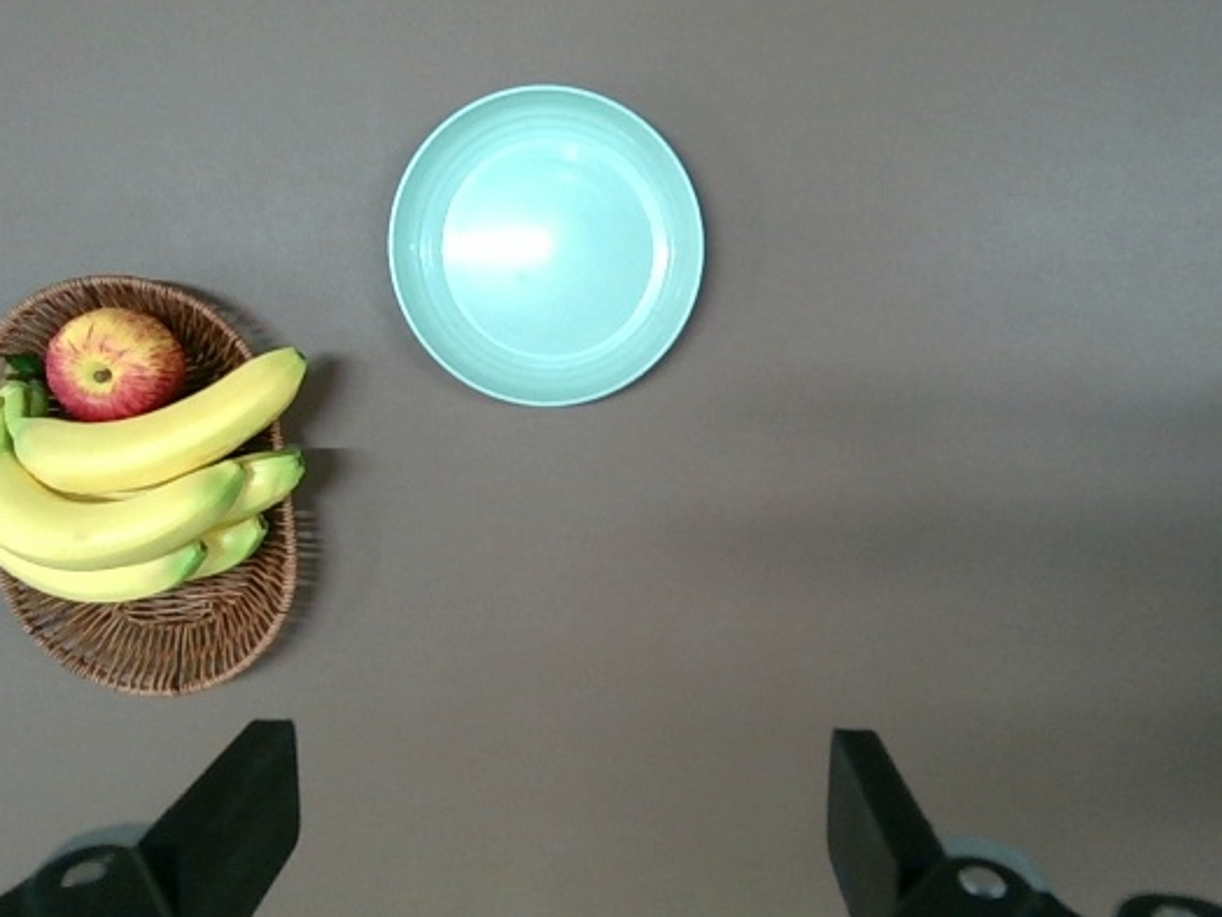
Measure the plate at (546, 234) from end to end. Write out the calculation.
Real span: about 19.7 cm
Endpoints: (546, 87), (546, 404)
Span in the image = 404 - 87 = 317 px
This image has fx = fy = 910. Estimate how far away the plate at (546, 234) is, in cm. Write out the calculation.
Depth = focal length * real span / span in the image = 910 * 19.7 / 317 = 56.6 cm
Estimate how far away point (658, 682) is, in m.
0.64
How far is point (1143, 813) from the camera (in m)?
0.65
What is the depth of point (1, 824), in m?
0.66
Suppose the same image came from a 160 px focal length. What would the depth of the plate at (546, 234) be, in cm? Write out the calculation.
Depth = focal length * real span / span in the image = 160 * 19.7 / 317 = 9.9 cm
